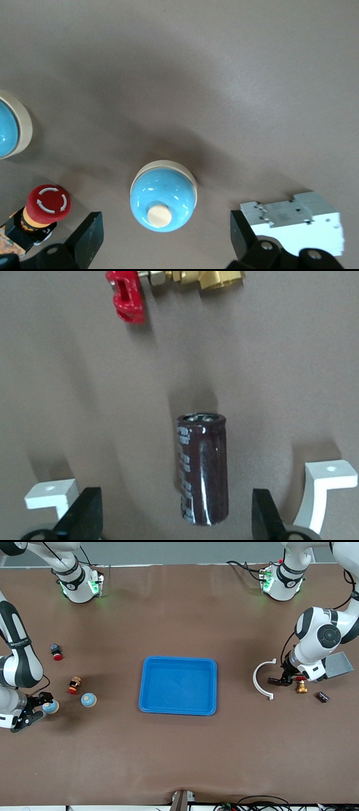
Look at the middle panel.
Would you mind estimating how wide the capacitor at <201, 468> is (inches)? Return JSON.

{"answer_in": 1}

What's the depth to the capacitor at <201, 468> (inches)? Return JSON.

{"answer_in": 7}

